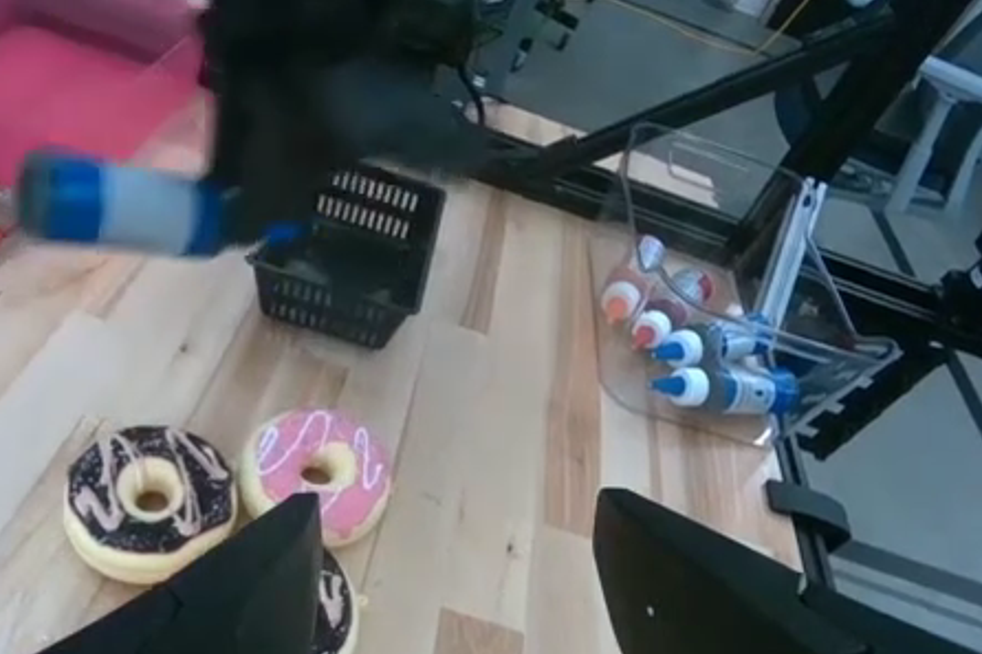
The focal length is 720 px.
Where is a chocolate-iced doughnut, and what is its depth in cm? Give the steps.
Location: (150, 489)
Endpoints: (74, 548), (217, 453)
Span in the image = sqrt((217 - 74)**2 + (548 - 453)**2) = 172 px
Actual span ~ 7.9 cm
Distance from the camera = focal length * actual span / span in the image = 720 * 7.9 / 172 = 33.1 cm
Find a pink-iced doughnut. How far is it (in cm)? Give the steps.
Location: (313, 452)
Endpoints: (247, 444), (385, 501)
Span in the image = sqrt((385 - 247)**2 + (501 - 444)**2) = 149 px
Actual span ~ 8.0 cm
Distance from the camera = focal length * actual span / span in the image = 720 * 8.0 / 149 = 38.7 cm
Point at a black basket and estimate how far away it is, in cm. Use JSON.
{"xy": [337, 300], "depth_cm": 45.3}
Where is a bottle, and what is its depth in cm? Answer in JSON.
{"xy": [738, 390], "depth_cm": 51.7}
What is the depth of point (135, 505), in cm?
34.2
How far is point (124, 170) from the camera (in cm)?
27.7
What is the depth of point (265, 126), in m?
0.277
